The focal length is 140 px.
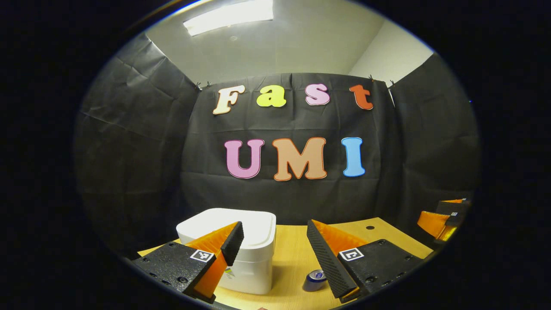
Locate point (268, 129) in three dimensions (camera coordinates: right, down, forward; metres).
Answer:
(-0.045, -0.203, 0.897)

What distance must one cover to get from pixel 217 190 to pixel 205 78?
2289 millimetres

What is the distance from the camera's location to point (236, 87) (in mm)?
993

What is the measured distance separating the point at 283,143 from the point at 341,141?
1.247 ft

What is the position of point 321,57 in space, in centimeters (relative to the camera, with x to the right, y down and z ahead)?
(66.0, -161.0, 136.4)

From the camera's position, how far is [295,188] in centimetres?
81.6

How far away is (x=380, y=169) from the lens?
68.1 centimetres

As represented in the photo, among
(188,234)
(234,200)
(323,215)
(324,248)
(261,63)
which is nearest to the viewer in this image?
(324,248)

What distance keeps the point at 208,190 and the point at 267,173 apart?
1.646 ft

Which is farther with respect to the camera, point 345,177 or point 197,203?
point 197,203

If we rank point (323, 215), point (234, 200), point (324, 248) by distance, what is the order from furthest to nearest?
point (234, 200) > point (323, 215) > point (324, 248)

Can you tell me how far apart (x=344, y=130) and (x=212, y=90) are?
118.1cm

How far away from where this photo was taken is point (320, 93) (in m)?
0.861

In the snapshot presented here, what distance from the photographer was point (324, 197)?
0.775m

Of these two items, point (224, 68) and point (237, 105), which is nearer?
point (237, 105)

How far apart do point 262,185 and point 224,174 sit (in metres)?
0.290

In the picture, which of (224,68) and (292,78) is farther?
(224,68)

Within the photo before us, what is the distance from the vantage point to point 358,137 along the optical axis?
76.4cm

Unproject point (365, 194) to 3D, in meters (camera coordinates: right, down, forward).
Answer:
(0.575, 0.278, 0.700)

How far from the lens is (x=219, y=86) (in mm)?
1028

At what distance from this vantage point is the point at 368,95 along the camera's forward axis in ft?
2.513

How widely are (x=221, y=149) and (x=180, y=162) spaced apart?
394 millimetres

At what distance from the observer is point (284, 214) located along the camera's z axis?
2.648ft
